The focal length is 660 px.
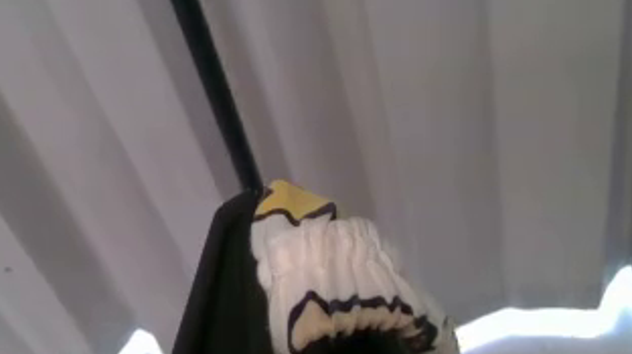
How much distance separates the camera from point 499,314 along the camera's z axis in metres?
1.384

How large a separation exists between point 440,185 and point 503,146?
4.55 inches

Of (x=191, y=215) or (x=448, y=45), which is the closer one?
(x=448, y=45)

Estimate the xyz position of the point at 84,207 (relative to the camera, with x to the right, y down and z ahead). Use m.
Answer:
(-0.423, 0.055, 1.163)

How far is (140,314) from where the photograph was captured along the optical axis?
1385 mm

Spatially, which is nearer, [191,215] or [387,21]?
[387,21]

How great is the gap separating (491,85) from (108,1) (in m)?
0.563

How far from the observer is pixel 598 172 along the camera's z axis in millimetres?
1123

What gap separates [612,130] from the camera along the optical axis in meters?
1.069

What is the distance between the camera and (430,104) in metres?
1.044

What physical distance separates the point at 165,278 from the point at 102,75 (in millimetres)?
483

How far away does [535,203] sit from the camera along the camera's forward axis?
1.172m

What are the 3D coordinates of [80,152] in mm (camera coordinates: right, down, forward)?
(-400, -42, 1085)

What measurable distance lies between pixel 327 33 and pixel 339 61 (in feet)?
0.169

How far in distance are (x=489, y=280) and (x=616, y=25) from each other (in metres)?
0.533

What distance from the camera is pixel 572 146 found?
3.576 feet

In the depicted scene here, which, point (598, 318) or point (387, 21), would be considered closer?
point (387, 21)

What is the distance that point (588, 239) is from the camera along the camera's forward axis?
122.1cm

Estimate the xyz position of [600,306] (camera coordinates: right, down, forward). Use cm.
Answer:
(53.6, 25.2, 134.4)

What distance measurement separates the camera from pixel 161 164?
111.3 centimetres

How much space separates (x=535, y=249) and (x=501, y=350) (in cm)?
22.9
